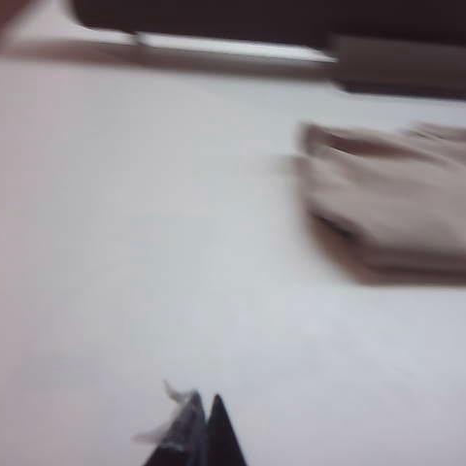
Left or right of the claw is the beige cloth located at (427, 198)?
Right
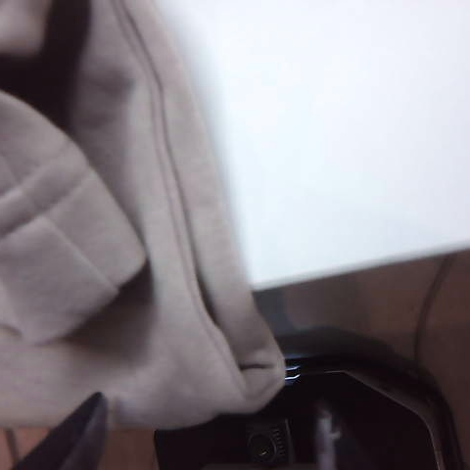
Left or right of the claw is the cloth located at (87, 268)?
Left
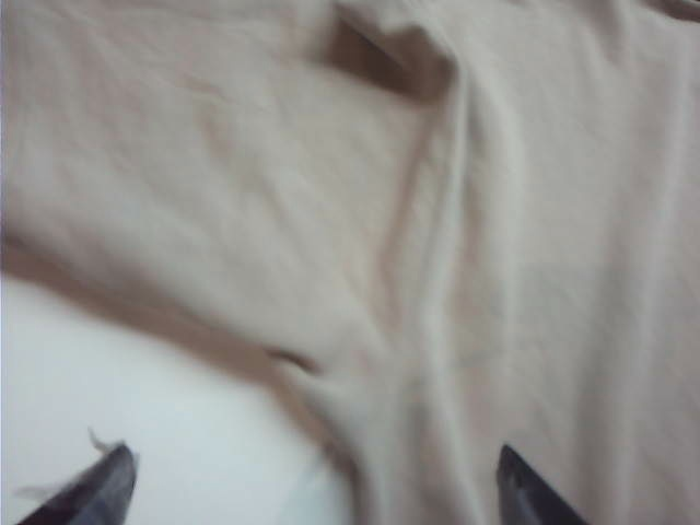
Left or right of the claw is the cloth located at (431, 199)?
Right
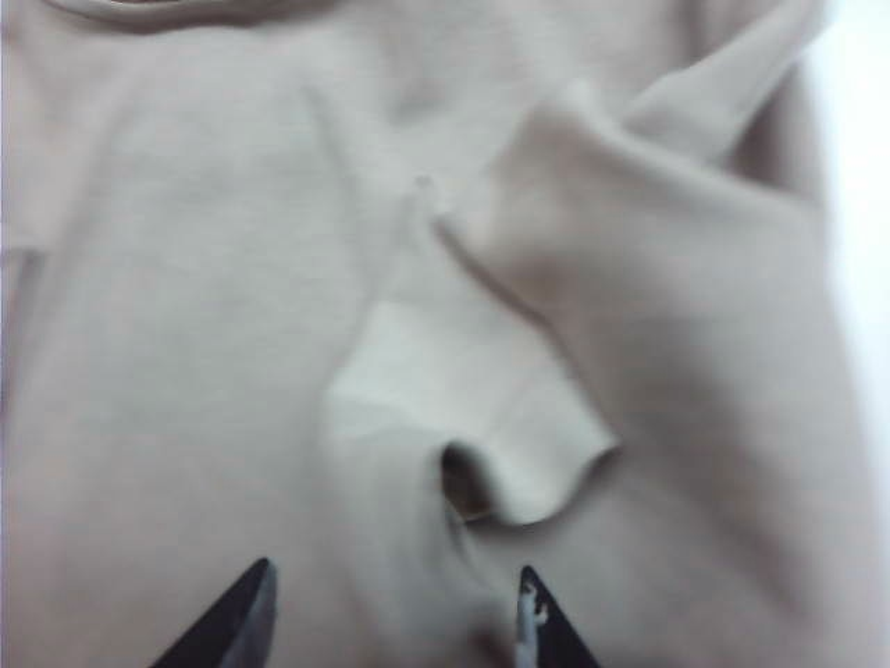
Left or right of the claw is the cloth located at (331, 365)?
Left
